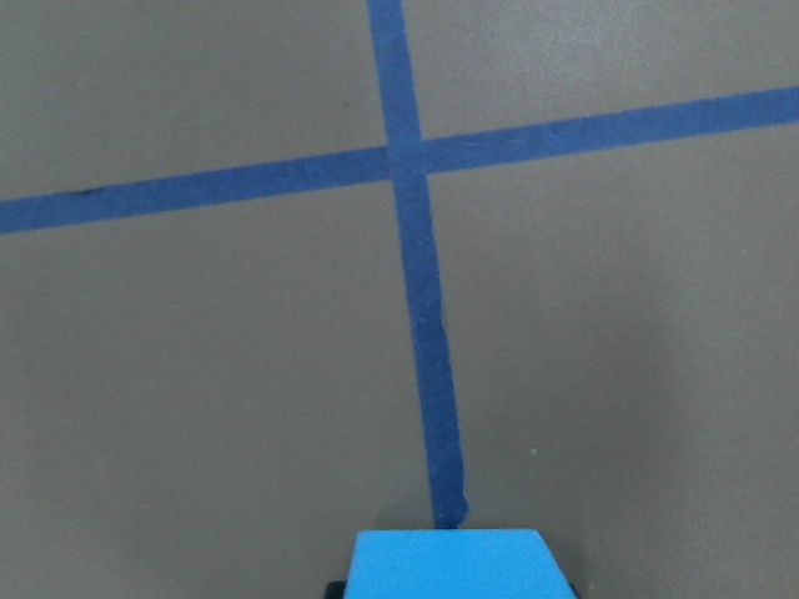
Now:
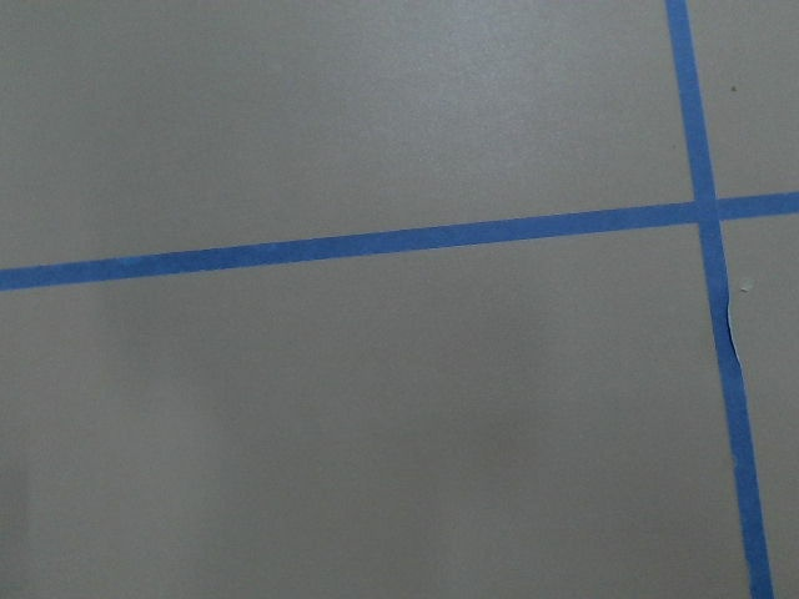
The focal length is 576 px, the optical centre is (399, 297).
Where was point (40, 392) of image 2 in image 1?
[720, 309]
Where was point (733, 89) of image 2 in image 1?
out of view
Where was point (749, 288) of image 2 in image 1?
out of view
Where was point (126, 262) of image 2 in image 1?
out of view
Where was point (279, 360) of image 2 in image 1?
out of view
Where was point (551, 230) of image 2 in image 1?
out of view
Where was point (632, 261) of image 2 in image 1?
out of view
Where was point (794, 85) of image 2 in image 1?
out of view
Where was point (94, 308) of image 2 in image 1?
[797, 167]
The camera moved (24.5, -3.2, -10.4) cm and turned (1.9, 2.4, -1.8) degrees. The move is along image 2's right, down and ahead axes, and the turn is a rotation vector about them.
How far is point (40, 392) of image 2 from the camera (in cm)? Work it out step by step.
Match in image 1: (720, 309)
Lens distortion: small
Without the rotation = (720, 309) rotated by (-1.9, -2.4, 1.8) degrees = (689, 337)
Shift in x = 689 - 40 = 649 px
Pixels from centre = 689 - 399 = 290 px
Depth = (focal length · move right - pixels from centre · move ahead) / shift = (576 · 24.5 - 290 · (-10.4)) / 649 = (14112 - (-3016)) / 649 = 17128 / 649 = 26.4 cm
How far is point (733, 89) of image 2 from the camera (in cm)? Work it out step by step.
Match in image 1: out of view, so can't triangulate
Estimated depth ≈ 27.2 cm
